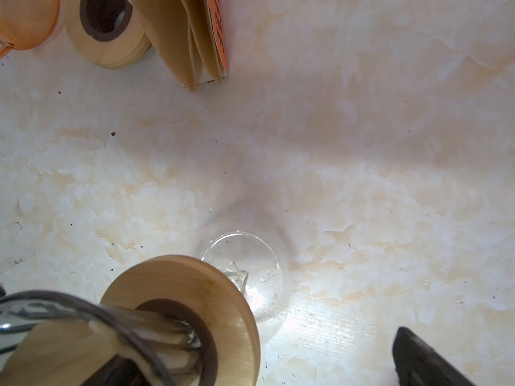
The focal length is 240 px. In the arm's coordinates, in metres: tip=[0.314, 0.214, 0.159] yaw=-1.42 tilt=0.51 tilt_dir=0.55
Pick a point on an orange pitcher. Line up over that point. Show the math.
Orange pitcher: at (20, 23)
Spot straight below the gripper: (302, 259)
Offset right in the picture ≈ -0.311 m
Offset up in the picture ≈ 0.242 m
Picture right, in the arm's axes = (cos(yaw), sin(yaw)) = (cos(-1.42), sin(-1.42)) = (0.150, -0.989)
Picture up, in the arm's axes = (-sin(yaw), cos(yaw)) = (0.989, 0.150)
Move = offset right · picture right + offset up · picture up = -0.311 · (0.150, -0.989) + 0.242 · (0.989, 0.150) = (0.193, 0.344) m
New position = tip + move = (0.314, 0.214) + (0.193, 0.344) = (0.507, 0.558) m
Distance to move = √(0.193² + 0.344²) = 0.394 m
Lined up before moving (within 0.02 m)? 0.394 ≥ 0.02, so no
